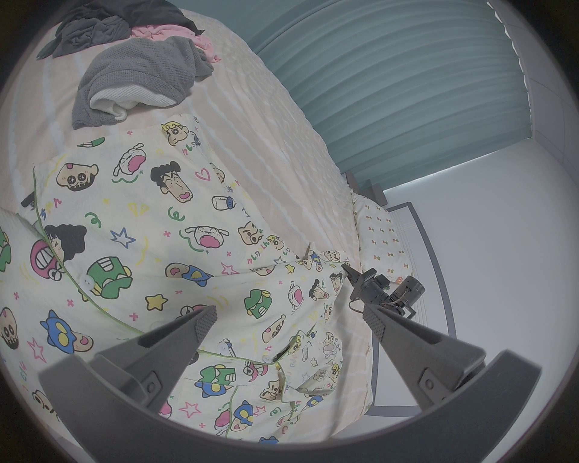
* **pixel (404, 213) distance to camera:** 1128 mm
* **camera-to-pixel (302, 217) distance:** 423 mm
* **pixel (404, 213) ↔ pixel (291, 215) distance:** 1227 mm
